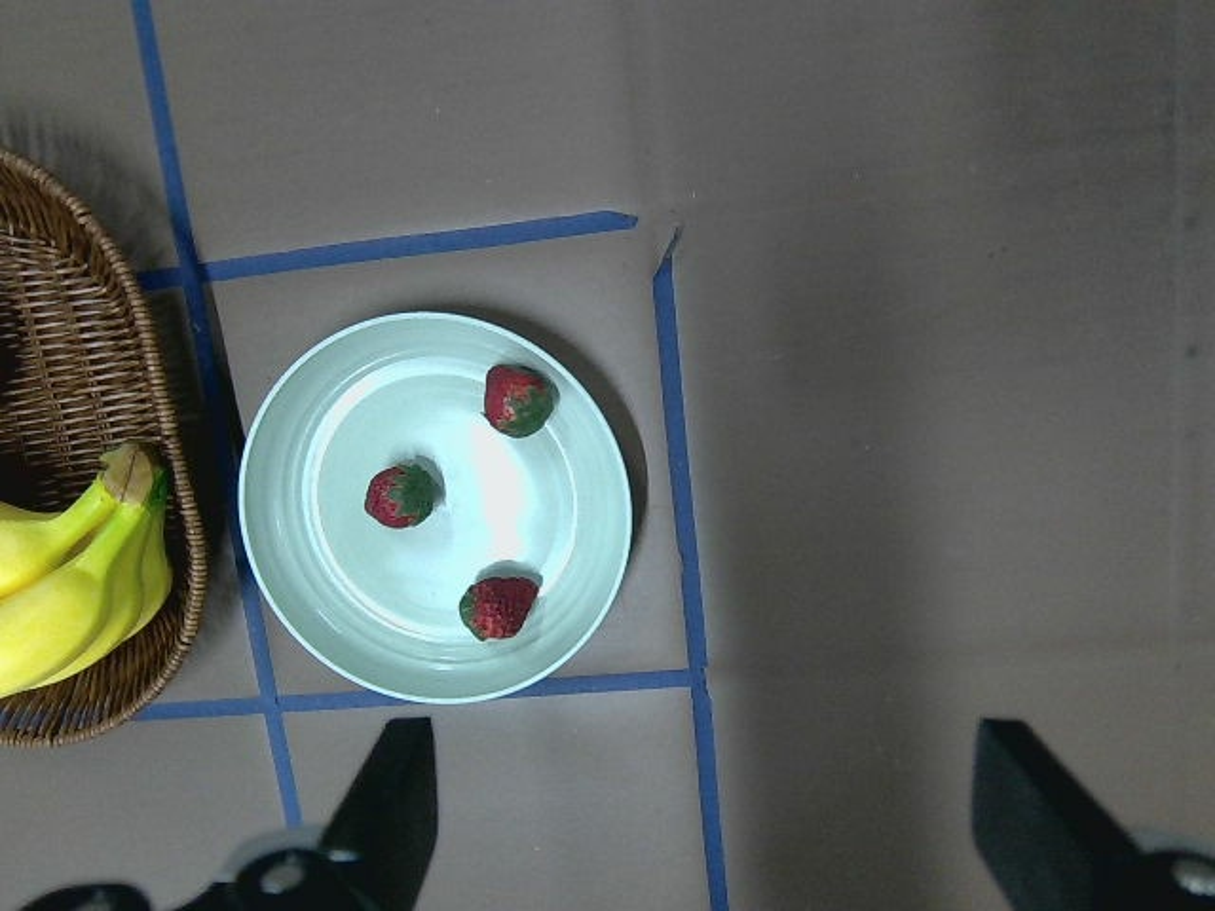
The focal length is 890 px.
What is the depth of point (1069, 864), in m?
0.110
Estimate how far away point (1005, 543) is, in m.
0.444
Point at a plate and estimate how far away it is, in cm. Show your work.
Pixel: (386, 393)
Endpoints: (240, 507), (629, 507)
Apparent size = 629 - 240 = 389 px
True size ~ 19.7 cm
Distance = focal length * true size / apparent size = 890 * 19.7 / 389 = 45.1 cm
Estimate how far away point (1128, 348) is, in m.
0.420
